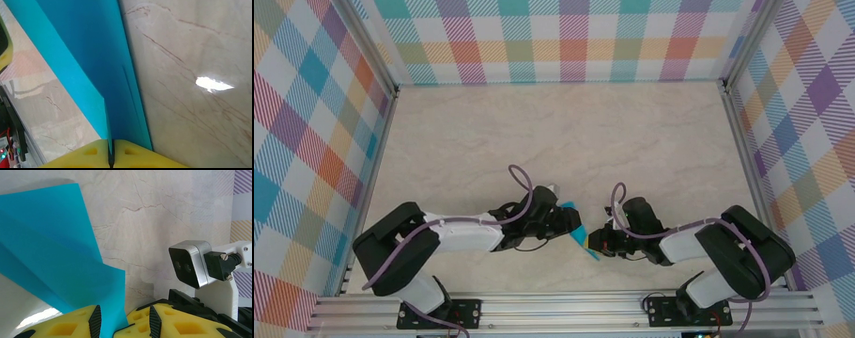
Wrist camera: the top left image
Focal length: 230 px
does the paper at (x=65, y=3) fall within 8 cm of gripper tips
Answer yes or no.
yes
